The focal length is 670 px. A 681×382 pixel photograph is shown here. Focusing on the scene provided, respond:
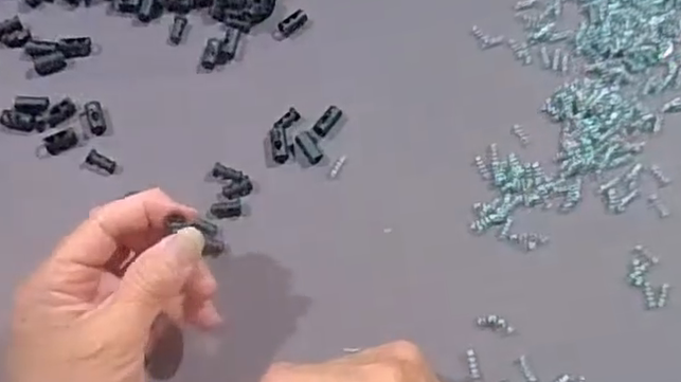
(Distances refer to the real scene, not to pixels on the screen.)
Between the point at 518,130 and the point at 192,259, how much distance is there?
8.57 inches

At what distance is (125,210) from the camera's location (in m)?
0.284

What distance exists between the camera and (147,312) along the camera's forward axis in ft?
0.896

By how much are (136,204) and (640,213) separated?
0.924 feet

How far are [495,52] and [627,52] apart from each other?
3.23 inches

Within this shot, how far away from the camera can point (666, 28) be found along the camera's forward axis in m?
0.442

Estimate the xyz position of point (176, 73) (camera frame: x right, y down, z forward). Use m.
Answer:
(-0.099, -0.071, 0.391)

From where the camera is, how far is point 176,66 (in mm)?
393

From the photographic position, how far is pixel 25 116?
36.5 centimetres

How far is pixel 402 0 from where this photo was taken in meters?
0.435

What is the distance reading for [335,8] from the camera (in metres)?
0.426

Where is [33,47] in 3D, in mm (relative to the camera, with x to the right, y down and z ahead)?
(-186, -87, 385)

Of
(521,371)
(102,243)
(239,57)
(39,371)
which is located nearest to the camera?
(39,371)

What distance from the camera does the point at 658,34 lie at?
1.444 ft

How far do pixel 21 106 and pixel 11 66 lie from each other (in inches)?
1.23

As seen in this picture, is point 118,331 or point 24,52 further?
point 24,52

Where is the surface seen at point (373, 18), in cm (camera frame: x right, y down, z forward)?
(2.0, -11.2, 42.9)

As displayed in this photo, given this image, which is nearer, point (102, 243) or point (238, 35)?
point (102, 243)

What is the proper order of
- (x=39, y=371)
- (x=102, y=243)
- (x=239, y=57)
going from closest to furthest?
(x=39, y=371)
(x=102, y=243)
(x=239, y=57)

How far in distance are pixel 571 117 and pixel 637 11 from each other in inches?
3.79

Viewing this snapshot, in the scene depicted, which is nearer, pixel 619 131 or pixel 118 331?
pixel 118 331

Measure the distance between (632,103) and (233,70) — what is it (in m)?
0.243

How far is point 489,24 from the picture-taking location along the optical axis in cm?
43.2
